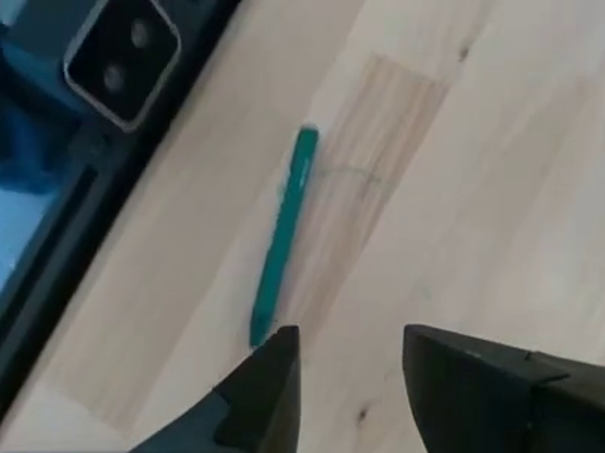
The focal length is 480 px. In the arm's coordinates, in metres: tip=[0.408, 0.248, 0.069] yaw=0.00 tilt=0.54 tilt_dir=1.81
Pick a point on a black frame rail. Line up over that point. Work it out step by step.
Black frame rail: at (60, 298)
Spot straight below the gripper: (370, 346)
Offset right in the picture ≈ -0.129 m
Offset up in the picture ≈ 0.020 m
Picture right, in the arm's axes = (cos(yaw), sin(yaw)) = (cos(0.00), sin(0.00)) = (1.000, 0.000)
Picture up, in the arm's axes = (-sin(yaw), cos(yaw)) = (0.000, 1.000)
Move = offset right · picture right + offset up · picture up = -0.129 · (1.000, 0.000) + 0.020 · (0.000, 1.000) = (-0.129, 0.020) m
New position = tip + move = (0.408, 0.248) + (-0.129, 0.020) = (0.279, 0.268) m
Distance to move = √((-0.129)² + 0.020²) = 0.131 m
Lined up before moving (within 0.02 m)? 0.131 ≥ 0.02, so no
